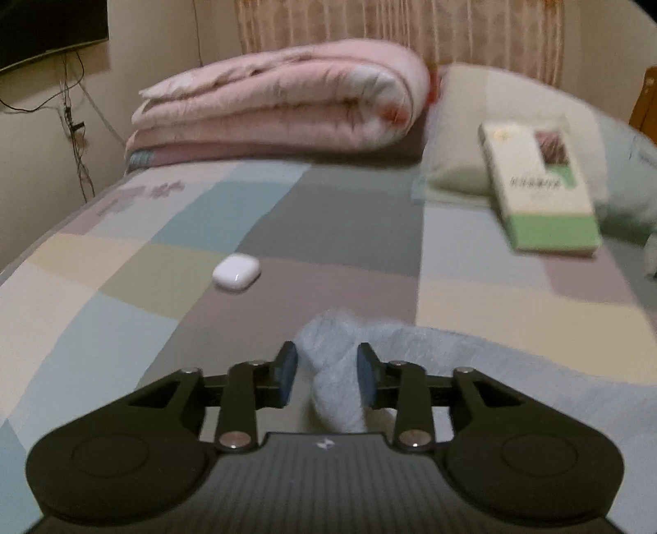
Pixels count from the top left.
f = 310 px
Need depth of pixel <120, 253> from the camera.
It's 41.8 cm away.

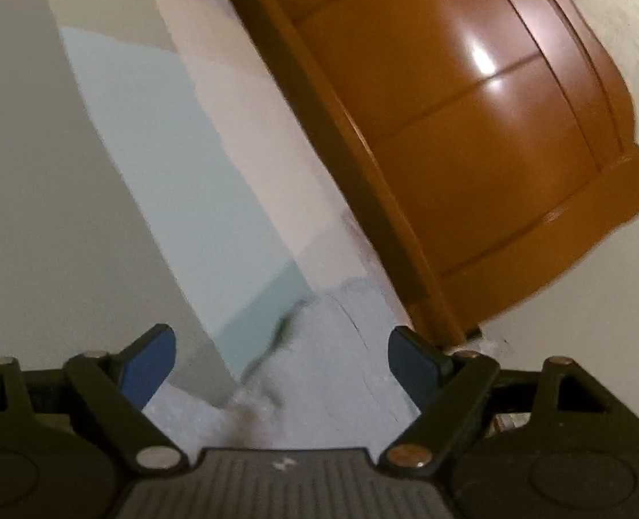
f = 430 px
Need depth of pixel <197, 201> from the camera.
It's 31.2 cm away.

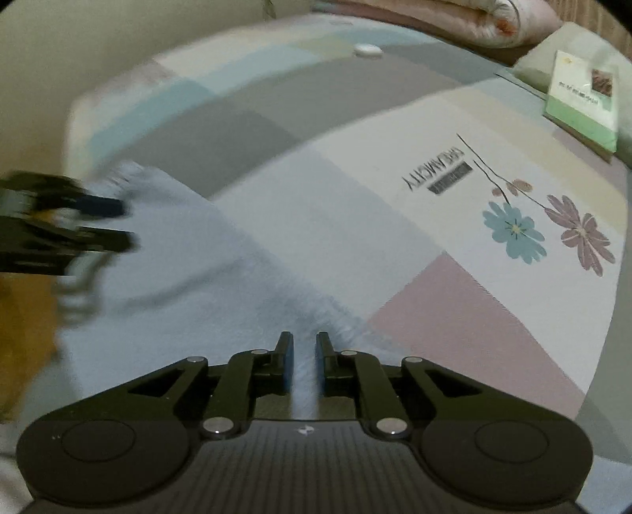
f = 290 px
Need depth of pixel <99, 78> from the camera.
It's 92.2 cm away.

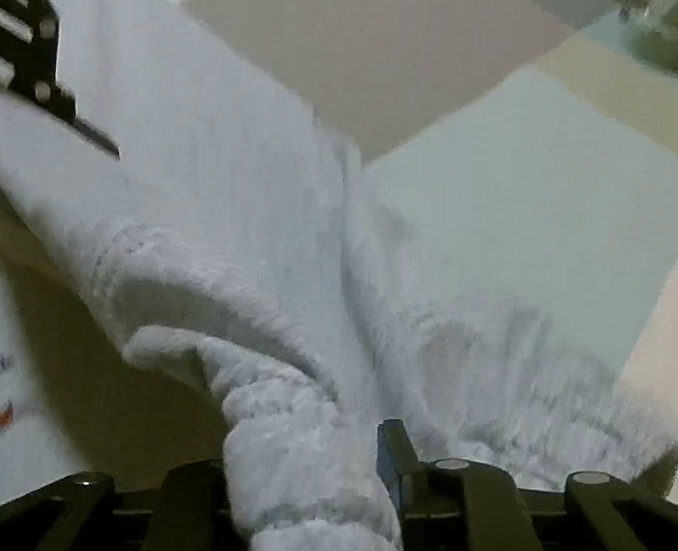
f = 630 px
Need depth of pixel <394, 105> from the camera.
It's 38.0 cm away.

